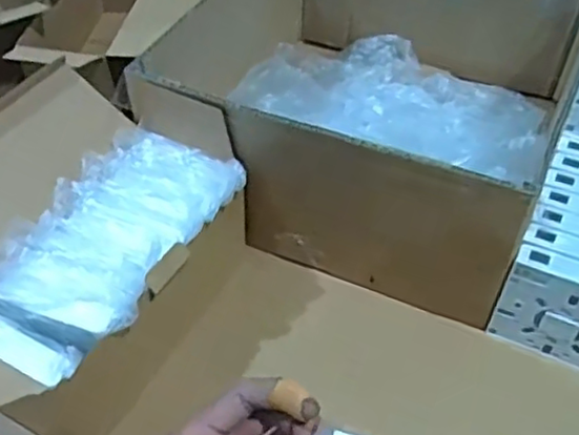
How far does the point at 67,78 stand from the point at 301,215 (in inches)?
8.53

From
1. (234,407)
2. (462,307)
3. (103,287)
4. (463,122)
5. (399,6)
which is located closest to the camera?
(234,407)

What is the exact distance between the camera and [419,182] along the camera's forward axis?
1.513 ft

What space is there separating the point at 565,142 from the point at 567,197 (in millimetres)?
63

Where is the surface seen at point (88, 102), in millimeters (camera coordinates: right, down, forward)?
(-160, -92, 531)

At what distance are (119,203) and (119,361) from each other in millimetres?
120

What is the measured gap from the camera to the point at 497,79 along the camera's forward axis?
73.1cm

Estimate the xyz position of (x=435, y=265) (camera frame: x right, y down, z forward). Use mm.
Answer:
(105, 34, 507)

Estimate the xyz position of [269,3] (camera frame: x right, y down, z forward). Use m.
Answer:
(-0.021, -0.218, 0.691)

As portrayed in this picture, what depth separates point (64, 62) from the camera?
534mm

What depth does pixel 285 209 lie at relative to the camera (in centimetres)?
52.9

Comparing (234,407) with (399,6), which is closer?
(234,407)

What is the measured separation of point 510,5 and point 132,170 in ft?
1.36

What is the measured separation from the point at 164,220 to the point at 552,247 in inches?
10.63

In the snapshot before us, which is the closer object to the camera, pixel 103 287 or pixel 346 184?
pixel 103 287

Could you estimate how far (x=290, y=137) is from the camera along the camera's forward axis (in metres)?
0.48

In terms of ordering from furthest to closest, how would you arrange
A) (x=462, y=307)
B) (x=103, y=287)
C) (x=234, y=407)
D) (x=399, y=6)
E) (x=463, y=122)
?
(x=399, y=6)
(x=463, y=122)
(x=462, y=307)
(x=103, y=287)
(x=234, y=407)

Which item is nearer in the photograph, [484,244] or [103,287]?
[103,287]

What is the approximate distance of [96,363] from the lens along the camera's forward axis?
19.85 inches

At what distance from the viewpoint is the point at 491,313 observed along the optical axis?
1.715 feet

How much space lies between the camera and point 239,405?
362 millimetres

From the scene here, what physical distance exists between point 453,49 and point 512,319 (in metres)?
0.33

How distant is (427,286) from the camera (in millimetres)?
526
